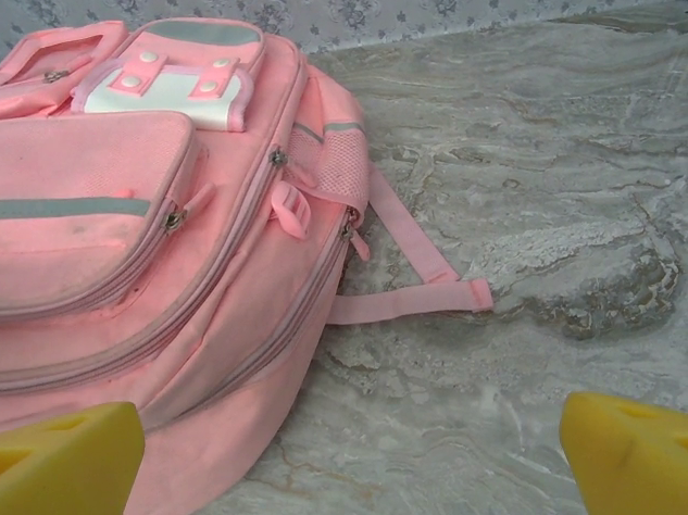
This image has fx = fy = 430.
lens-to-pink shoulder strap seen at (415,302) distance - 13 inches
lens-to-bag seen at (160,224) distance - 9 inches
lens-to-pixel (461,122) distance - 17 inches
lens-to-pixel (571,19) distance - 20 inches
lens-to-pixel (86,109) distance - 11 inches
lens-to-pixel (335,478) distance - 11 inches
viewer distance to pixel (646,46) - 18 inches
